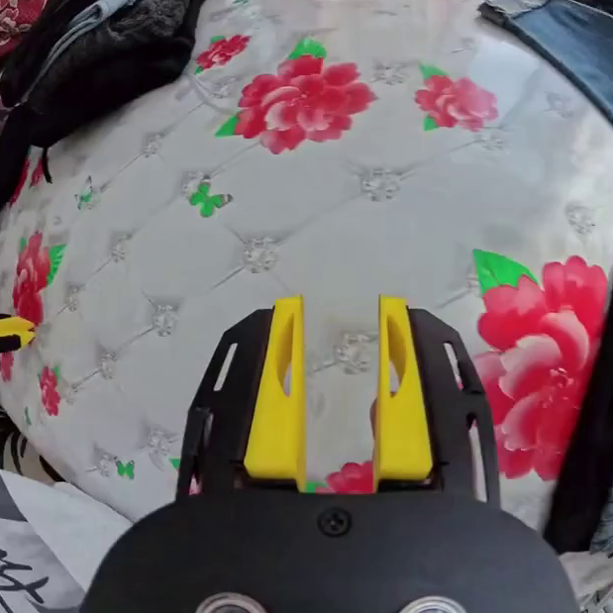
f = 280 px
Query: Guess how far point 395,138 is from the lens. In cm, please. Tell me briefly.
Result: Seen from the camera, point 395,138 lies at a depth of 26.8 cm.
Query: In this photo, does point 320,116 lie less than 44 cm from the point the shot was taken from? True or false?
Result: true
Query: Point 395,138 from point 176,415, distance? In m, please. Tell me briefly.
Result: Taking depth into account, point 395,138 and point 176,415 are 0.423 m apart.
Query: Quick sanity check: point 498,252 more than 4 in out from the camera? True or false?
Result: true
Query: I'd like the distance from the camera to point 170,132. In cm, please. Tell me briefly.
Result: Point 170,132 sits 35.7 cm from the camera.
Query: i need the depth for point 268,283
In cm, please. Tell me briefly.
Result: From the viewpoint of this photo, point 268,283 is 29.5 cm away.
